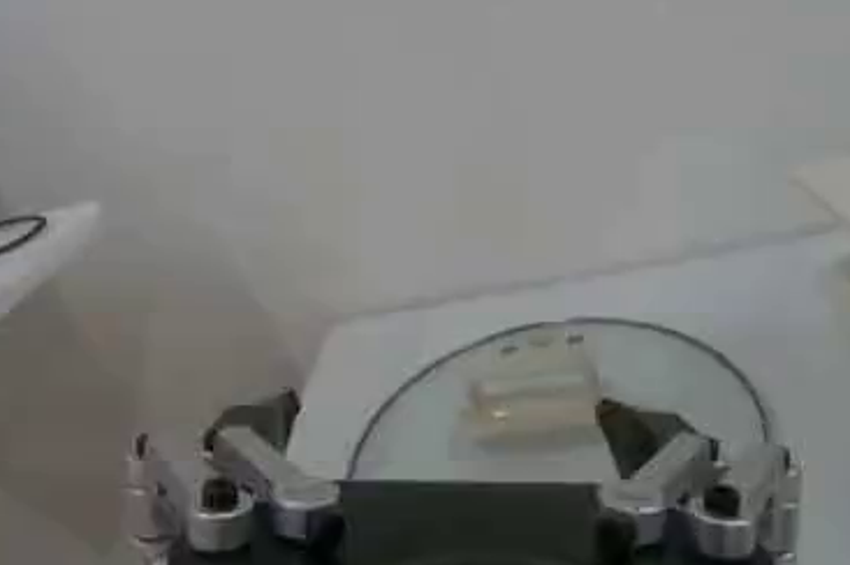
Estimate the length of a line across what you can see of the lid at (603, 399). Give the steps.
True size ≈ 28.1 cm
Edges: (387, 399), (758, 399)
Size in pixels = 758 − 387 = 371 px
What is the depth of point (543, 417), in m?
0.514
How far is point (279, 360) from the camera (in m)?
0.845
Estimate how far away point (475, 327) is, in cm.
70.7
